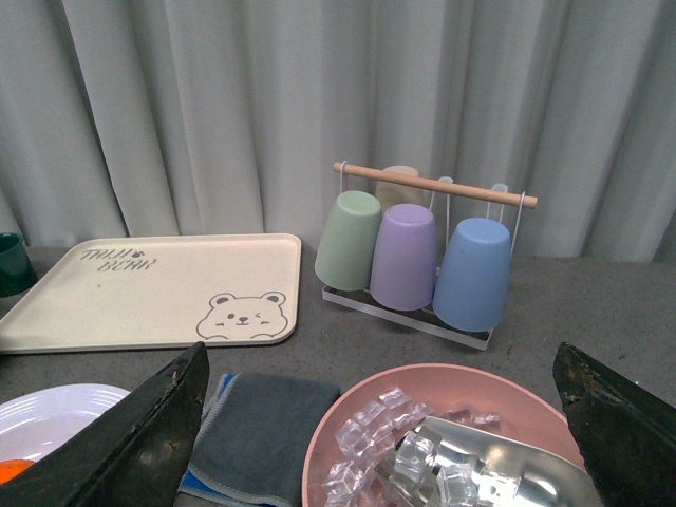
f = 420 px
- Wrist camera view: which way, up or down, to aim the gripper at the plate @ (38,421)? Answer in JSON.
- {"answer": "down"}
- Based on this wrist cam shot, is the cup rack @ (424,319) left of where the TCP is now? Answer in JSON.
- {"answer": false}
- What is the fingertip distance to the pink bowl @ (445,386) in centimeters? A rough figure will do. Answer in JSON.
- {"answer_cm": 26}
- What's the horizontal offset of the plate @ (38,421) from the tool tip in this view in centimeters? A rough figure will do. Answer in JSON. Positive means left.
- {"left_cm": 29}
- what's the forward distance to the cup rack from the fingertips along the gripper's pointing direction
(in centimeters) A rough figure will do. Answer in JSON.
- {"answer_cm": 33}
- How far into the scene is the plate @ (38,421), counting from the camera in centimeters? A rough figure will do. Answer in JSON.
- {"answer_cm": 39}
